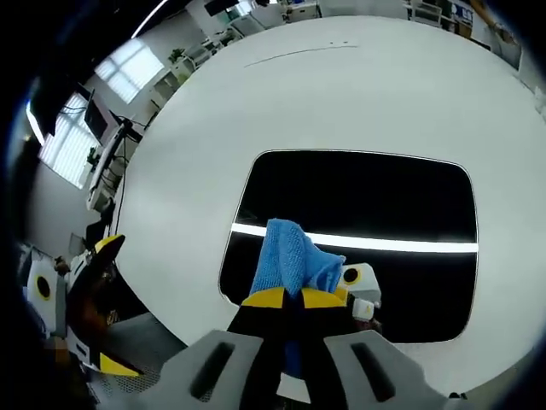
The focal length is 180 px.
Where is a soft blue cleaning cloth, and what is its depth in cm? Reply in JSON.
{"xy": [293, 264], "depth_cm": 10.9}
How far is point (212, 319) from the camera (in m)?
0.153
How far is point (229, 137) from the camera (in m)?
0.253
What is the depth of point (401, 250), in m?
0.114
